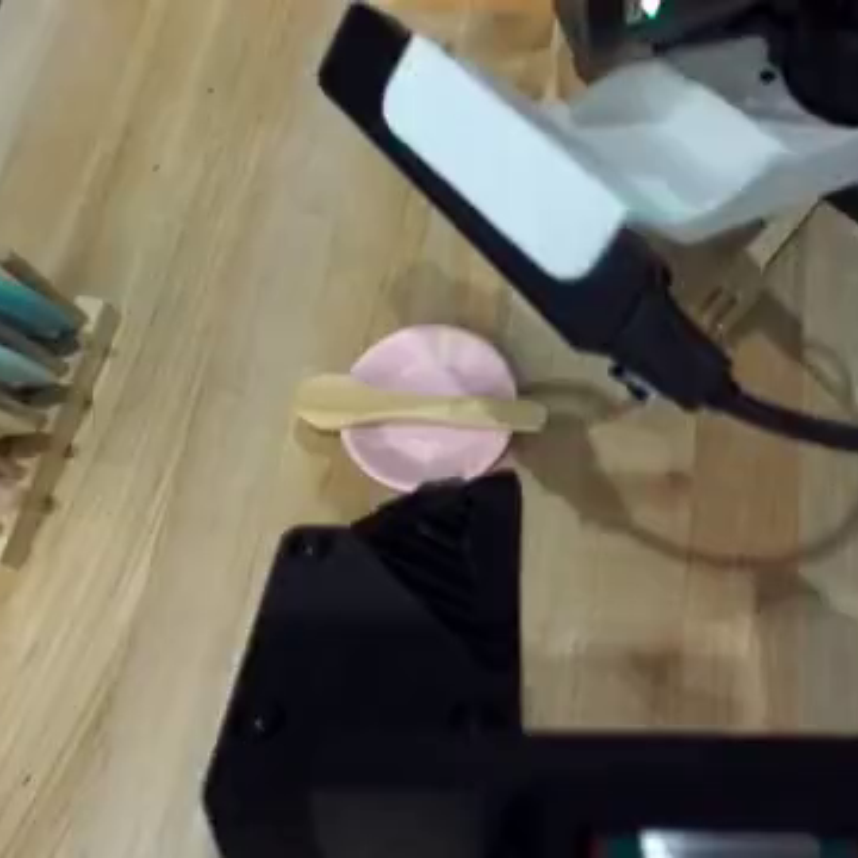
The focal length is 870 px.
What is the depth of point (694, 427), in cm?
38.6
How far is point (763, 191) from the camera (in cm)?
23.0
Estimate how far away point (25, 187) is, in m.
0.450
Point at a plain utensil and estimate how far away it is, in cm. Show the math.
Position in the image: (418, 408)
Opposite edges: (294, 403), (542, 403)
Apparent span = 542 - 294 = 248 px
True span ~ 10.8 cm
Depth = focal length * true span / apparent span = 870 * 10.8 / 248 = 37.9 cm
